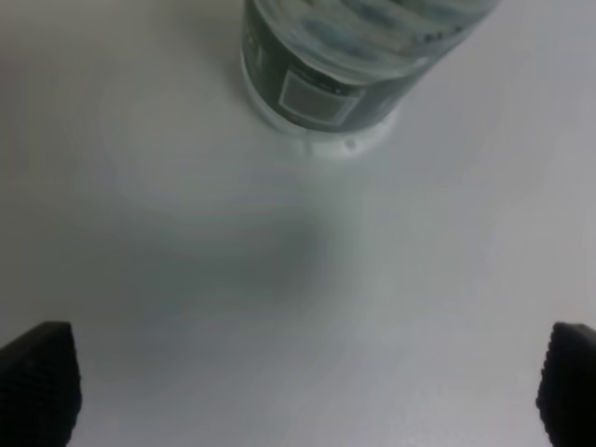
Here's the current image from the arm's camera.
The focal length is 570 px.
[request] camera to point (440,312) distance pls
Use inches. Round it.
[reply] 8 in
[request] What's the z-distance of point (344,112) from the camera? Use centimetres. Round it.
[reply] 16 cm
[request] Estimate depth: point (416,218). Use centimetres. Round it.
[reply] 22 cm
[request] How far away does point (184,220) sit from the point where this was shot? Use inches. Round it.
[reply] 8 in
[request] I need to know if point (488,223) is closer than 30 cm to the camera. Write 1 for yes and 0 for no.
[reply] 1
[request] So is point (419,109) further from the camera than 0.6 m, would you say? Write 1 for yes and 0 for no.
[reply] 0
